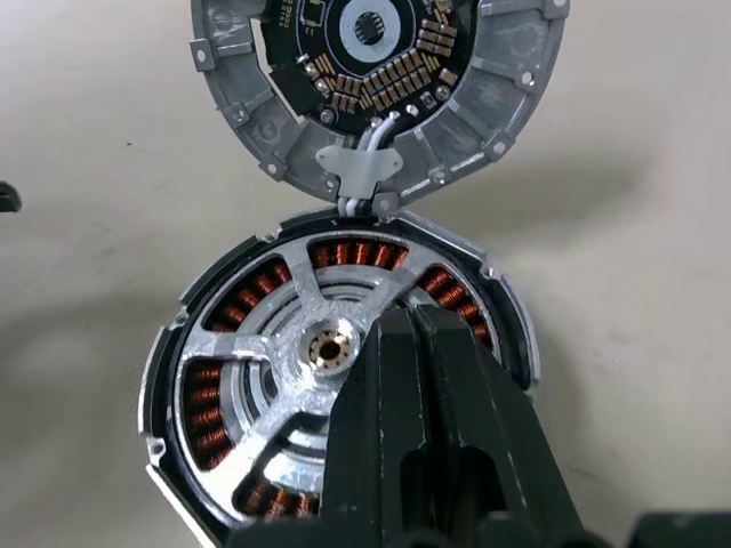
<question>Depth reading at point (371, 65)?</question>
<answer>12cm</answer>
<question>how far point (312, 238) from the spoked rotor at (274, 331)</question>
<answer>3cm</answer>
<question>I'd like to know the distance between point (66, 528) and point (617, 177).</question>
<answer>21cm</answer>
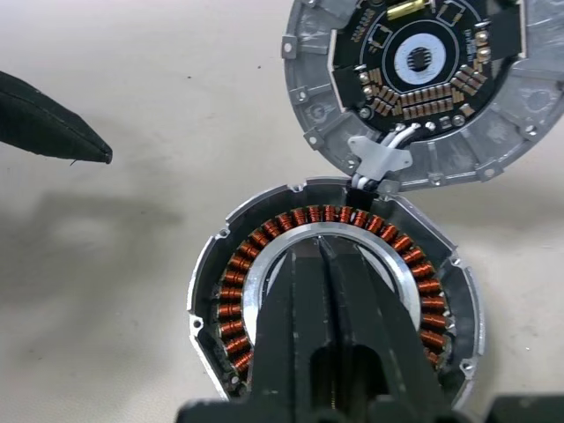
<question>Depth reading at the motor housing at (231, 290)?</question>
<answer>12cm</answer>
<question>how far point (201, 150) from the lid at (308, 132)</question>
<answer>8cm</answer>
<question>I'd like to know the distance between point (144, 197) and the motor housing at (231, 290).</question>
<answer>9cm</answer>
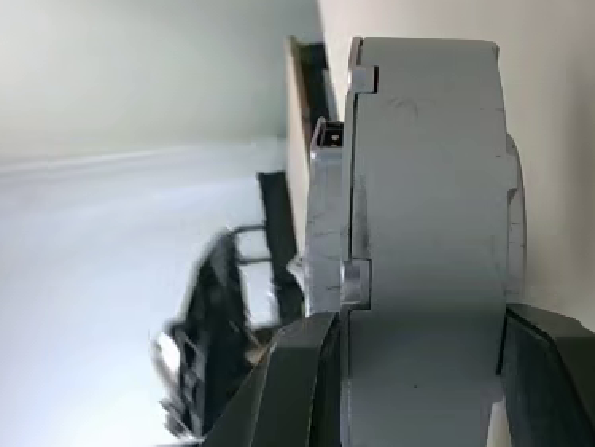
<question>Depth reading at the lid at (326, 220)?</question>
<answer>10cm</answer>
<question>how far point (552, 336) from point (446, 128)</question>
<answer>4cm</answer>
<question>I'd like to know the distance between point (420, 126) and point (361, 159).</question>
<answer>1cm</answer>
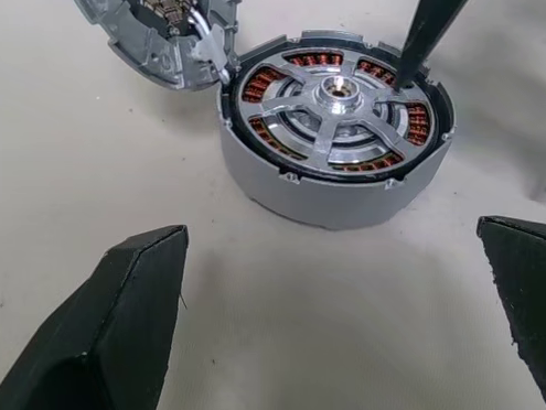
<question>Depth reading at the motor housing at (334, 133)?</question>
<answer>15cm</answer>
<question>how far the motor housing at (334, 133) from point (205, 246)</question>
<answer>6cm</answer>
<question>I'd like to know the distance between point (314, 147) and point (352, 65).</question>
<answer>5cm</answer>
